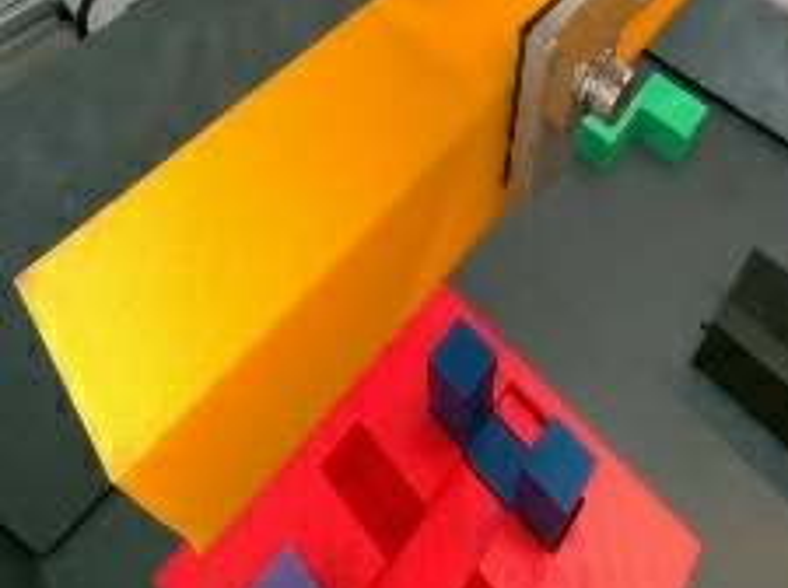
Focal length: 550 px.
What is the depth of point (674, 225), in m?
0.506
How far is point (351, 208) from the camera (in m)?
0.113
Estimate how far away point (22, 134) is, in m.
0.363
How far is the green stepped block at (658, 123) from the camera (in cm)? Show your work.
True span ≈ 11.5 cm
Endpoints: (592, 167), (695, 100)
Apparent span = sqrt((695 - 592)^2 + (167 - 100)^2) = 123 px
Depth = focal length * true span / apparent span = 550 * 11.5 / 123 = 51.4 cm
